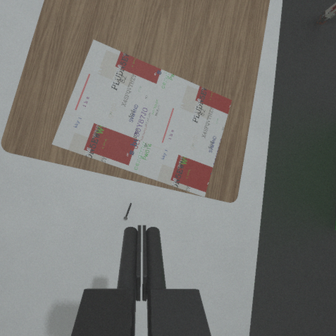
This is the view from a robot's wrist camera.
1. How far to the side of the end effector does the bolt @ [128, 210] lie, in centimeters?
Left: 2.5 cm.
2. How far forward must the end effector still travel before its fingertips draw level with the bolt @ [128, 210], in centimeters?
About 19.6 cm.
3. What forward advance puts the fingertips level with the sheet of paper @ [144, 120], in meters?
About 0.284 m.
